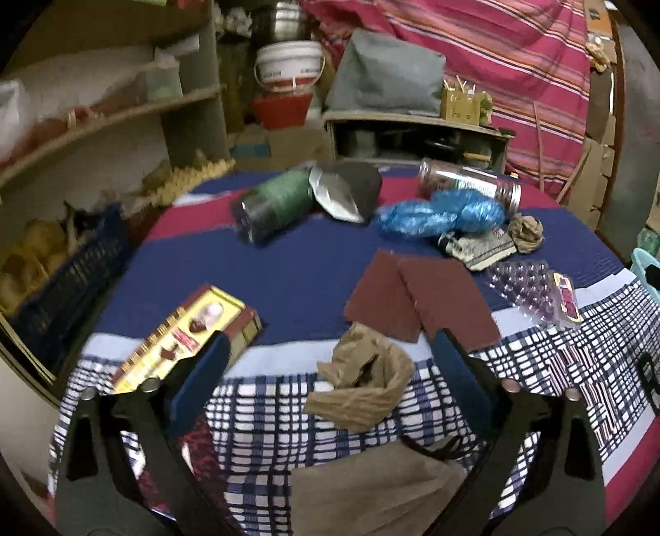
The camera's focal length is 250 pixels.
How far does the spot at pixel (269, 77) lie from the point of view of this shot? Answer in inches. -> About 33.4 in.
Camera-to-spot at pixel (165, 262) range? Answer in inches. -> About 10.1 in.
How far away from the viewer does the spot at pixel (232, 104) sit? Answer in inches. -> About 31.7 in.
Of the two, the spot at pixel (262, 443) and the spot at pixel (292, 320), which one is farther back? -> The spot at pixel (292, 320).
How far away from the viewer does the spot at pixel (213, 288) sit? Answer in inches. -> About 7.5 in.
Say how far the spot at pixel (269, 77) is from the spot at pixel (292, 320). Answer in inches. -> About 42.5 in.
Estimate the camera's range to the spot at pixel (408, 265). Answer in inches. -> About 8.2 in.
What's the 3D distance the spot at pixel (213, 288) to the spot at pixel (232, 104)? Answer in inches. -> About 36.7 in.
